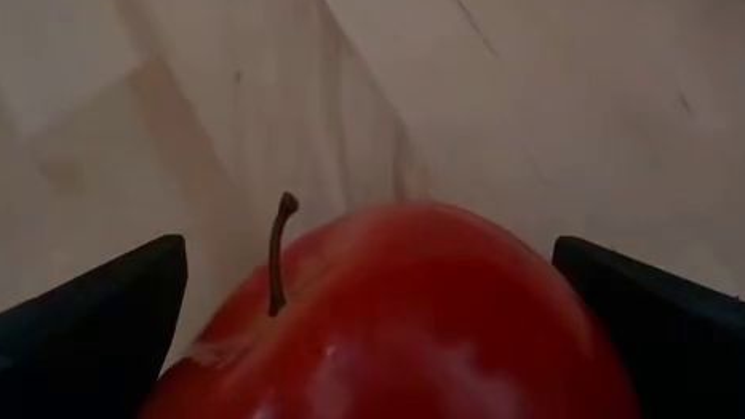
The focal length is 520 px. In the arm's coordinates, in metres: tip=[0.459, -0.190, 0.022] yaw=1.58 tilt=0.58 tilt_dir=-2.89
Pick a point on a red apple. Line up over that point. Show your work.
Red apple: pixel (378, 347)
Going straight down, the gripper lands at: (380, 264)
Error right in the image ≈ 0.002 m
Error up in the image ≈ -0.012 m
Image right, in the arm's axes = (cos(yaw), sin(yaw)) = (cos(1.58), sin(1.58)) = (-0.009, 1.000)
Image up, in the arm's axes = (-sin(yaw), cos(yaw)) = (-1.000, -0.009)
Move = error right × image right + error up × image up = 0.002 × (-0.009, 1.000) + (-0.012) × (-1.000, -0.009) = (0.012, 0.002) m
Target = tip + move = (0.459, -0.190) + (0.012, 0.002) = (0.471, -0.188) m
Length of the move = √(0.012² + 0.002²) = 0.012 m
Lined up already (within 0.02 m)? 0.012 < 0.02, so yes
